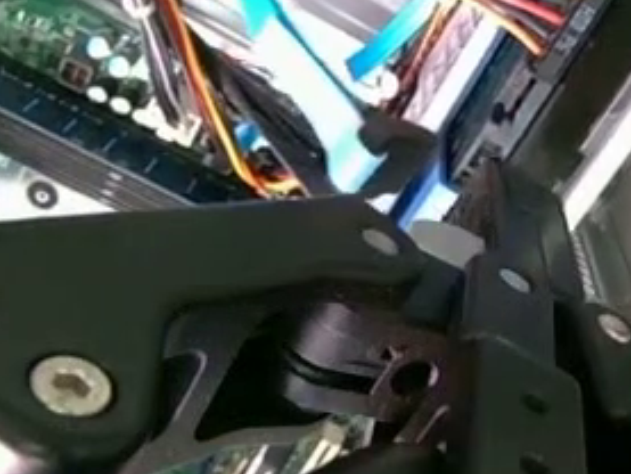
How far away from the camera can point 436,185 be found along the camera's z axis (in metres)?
0.205

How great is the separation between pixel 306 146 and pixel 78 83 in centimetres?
10.2

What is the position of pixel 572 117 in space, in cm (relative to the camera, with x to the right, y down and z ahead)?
(5.8, -2.7, 19.7)

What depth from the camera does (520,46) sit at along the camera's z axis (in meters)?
0.197

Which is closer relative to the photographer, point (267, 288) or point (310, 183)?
point (267, 288)

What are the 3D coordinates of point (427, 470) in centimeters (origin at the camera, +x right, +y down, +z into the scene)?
(1.1, 2.2, 8.5)

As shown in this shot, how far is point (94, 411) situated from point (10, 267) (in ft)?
0.058

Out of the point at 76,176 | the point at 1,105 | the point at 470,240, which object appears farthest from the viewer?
the point at 76,176

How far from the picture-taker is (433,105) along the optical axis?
208 mm

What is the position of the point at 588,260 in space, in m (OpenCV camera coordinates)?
(0.100, 0.009, 0.321)

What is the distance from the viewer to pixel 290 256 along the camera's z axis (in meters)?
0.102

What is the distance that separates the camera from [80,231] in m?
0.091

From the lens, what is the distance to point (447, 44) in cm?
24.1

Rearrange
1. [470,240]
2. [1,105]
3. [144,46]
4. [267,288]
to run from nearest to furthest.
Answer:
[267,288] < [470,240] < [144,46] < [1,105]

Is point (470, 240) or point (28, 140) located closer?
point (470, 240)

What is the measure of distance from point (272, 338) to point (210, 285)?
2.1 centimetres

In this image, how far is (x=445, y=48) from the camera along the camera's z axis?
24.3 centimetres

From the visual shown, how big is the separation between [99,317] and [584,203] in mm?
147

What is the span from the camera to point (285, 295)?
0.331ft

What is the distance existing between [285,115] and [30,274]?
0.224 meters

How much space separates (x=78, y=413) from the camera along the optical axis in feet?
0.233

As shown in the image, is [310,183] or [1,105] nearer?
[310,183]

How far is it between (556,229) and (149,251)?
75 mm
